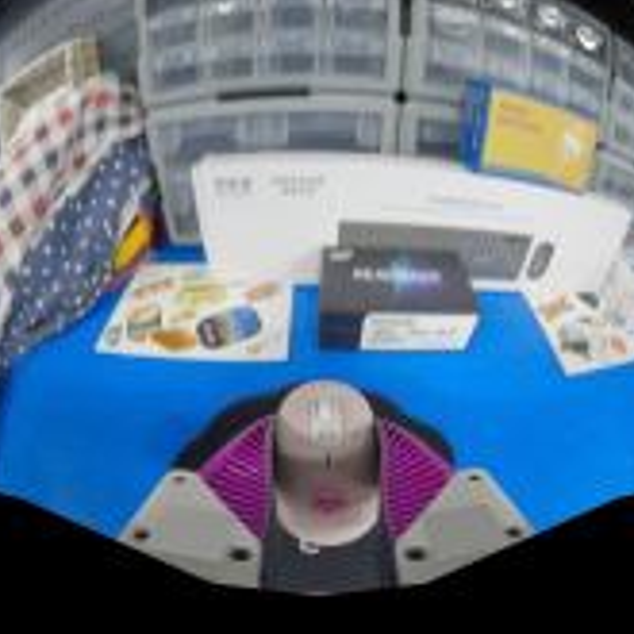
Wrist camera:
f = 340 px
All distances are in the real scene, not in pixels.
Distance of point (205, 524) relative to point (290, 332)? Roughly is fine.
10 in.

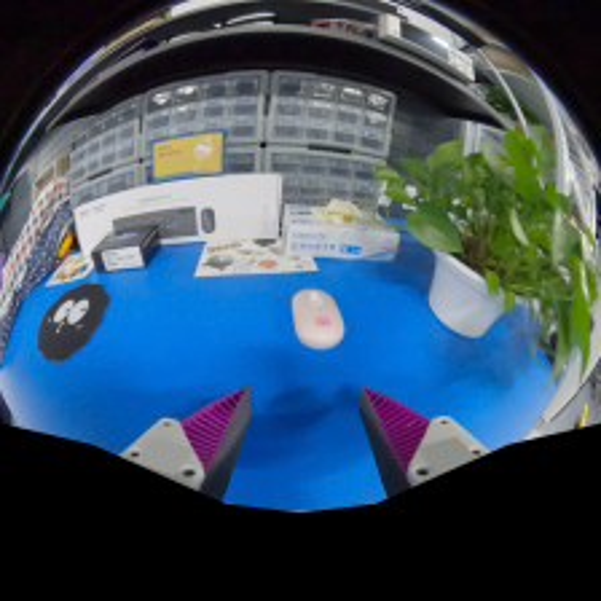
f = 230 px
Distance of point (312, 105) relative to point (275, 366)? Roughly is fine.
19 in.

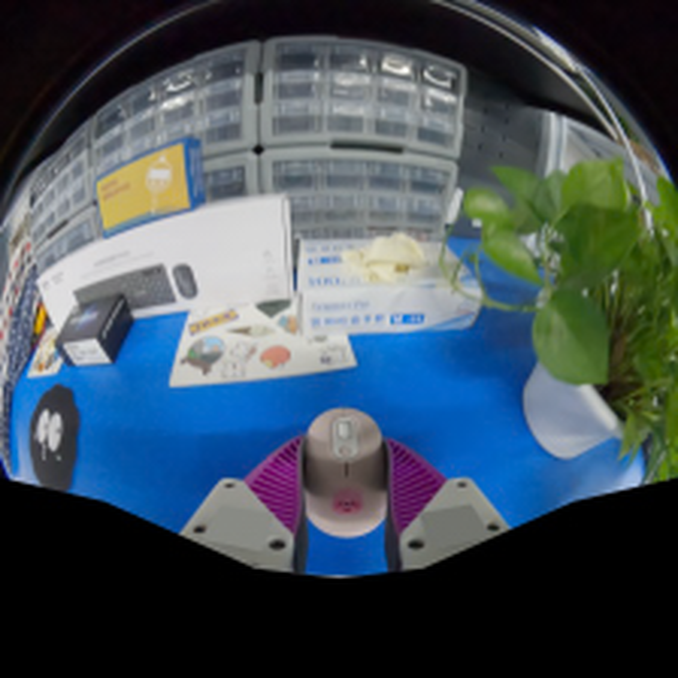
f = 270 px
Distance of point (152, 370) relative to point (270, 473)? Roughly is fine.
10 in.

